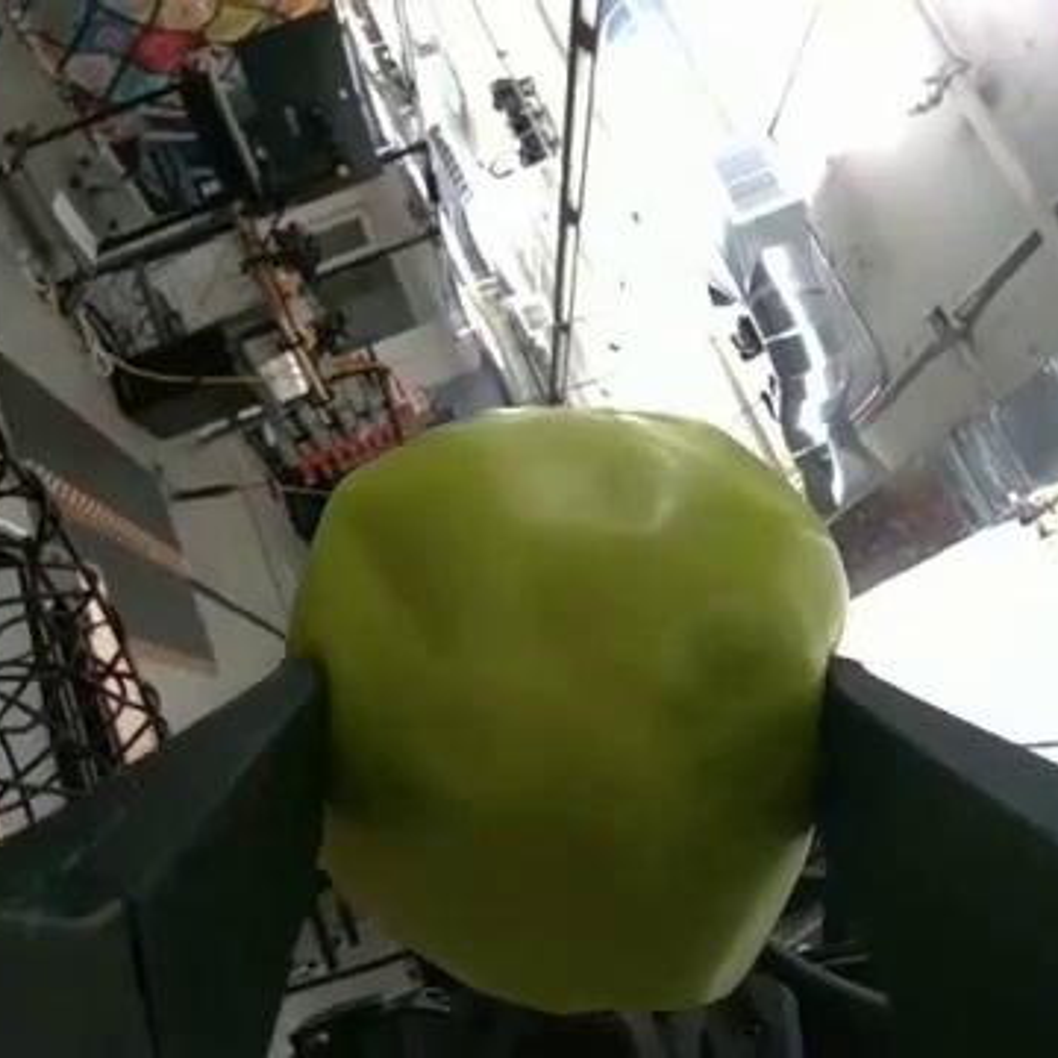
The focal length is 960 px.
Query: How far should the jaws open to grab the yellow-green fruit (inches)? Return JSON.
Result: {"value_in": 2.0}
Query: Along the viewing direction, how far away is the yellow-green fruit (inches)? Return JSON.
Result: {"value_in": 3.7}
